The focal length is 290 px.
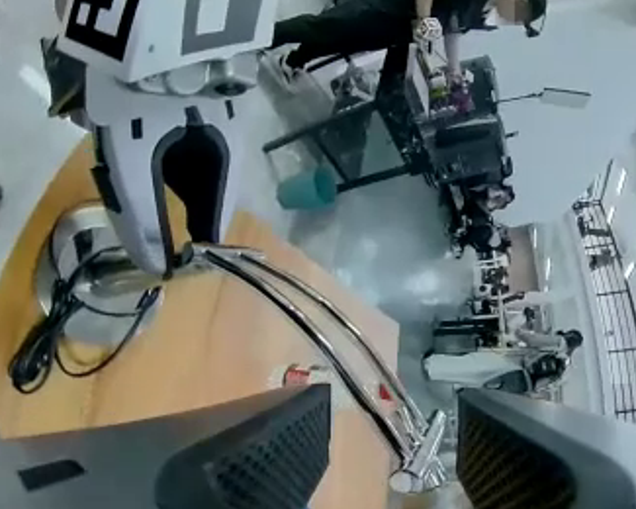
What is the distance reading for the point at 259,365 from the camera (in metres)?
0.51

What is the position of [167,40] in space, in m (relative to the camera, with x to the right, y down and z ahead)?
(-0.067, -0.086, 0.106)

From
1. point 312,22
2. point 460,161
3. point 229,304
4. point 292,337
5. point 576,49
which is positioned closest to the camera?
point 229,304

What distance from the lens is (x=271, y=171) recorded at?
1.69m

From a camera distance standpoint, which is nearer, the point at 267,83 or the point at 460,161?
the point at 267,83

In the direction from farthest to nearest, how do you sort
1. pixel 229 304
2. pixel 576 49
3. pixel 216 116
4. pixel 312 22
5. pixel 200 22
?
pixel 576 49 > pixel 312 22 > pixel 229 304 > pixel 216 116 > pixel 200 22

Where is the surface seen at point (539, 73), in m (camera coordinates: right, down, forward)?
(1.866, -1.653, 1.887)

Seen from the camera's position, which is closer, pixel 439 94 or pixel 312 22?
pixel 312 22

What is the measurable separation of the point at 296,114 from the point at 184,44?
1.99 m

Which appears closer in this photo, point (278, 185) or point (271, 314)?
point (271, 314)

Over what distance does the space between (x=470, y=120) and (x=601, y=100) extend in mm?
1403

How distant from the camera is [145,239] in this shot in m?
0.17

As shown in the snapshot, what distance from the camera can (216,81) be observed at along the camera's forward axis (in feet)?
0.49

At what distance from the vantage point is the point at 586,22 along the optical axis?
1281 mm

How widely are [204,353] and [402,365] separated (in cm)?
223.3

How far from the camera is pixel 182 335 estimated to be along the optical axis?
410 millimetres

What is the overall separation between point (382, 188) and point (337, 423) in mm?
2110

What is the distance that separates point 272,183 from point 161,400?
145.6 cm

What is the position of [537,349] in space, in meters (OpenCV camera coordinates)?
(1.703, 0.786, 1.870)

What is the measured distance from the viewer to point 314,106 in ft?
6.79

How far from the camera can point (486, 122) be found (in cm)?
255.2

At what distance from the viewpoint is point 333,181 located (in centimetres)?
169.1

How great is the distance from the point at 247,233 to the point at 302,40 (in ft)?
4.42
